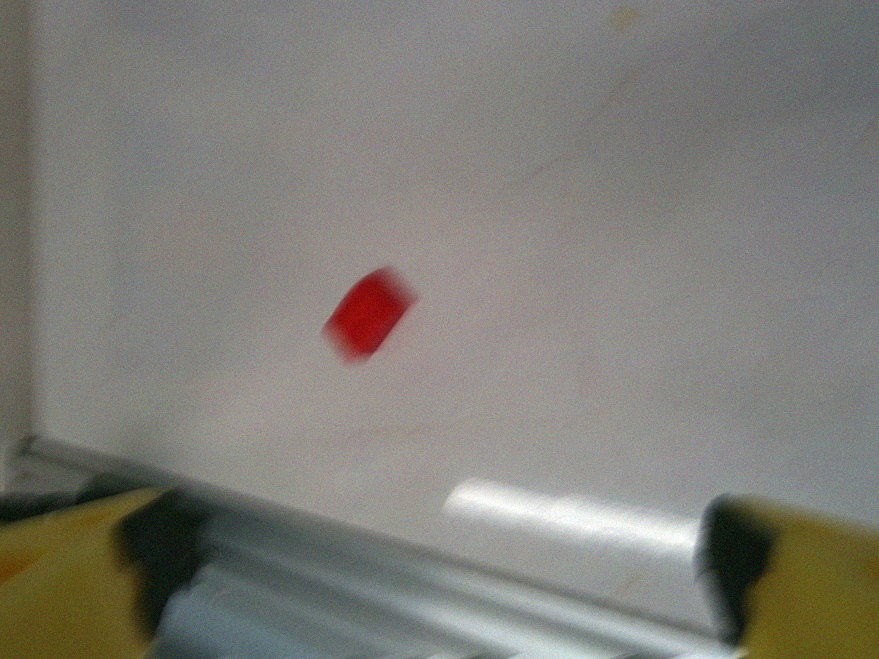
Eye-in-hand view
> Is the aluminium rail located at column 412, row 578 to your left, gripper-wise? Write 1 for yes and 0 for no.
1
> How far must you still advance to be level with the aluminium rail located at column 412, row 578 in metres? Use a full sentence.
The approach depth from the fingertips to the aluminium rail located at column 412, row 578 is about 0.165 meters.
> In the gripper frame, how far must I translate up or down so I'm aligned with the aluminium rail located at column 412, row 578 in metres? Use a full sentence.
In the end effector frame, the vertical misalignment between the approach axis and the aluminium rail located at column 412, row 578 is 0.222 meters down.
